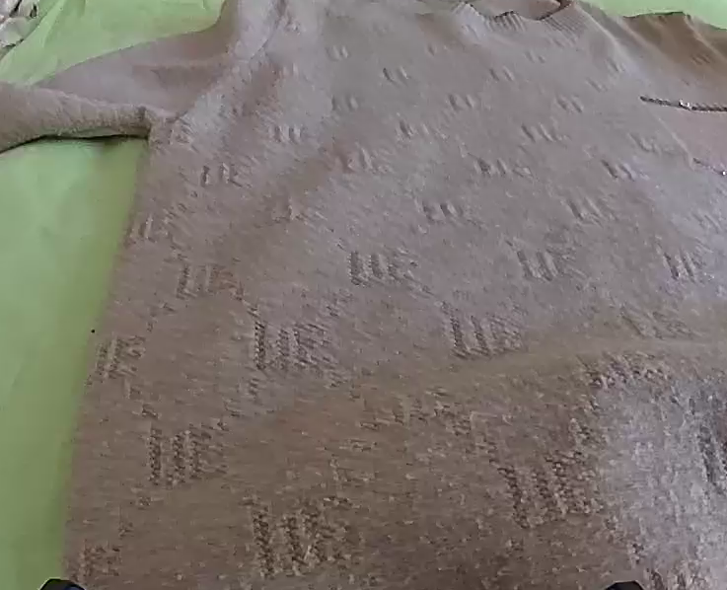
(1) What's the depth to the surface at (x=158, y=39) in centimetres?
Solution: 43.3 centimeters
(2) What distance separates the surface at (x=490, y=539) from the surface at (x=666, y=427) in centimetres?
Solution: 7.2 centimeters
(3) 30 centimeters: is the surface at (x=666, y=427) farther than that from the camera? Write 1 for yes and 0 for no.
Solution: 0
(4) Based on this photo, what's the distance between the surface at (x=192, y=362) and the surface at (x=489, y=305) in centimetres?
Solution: 10.7 centimeters
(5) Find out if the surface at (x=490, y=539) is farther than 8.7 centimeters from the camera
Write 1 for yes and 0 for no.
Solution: 1
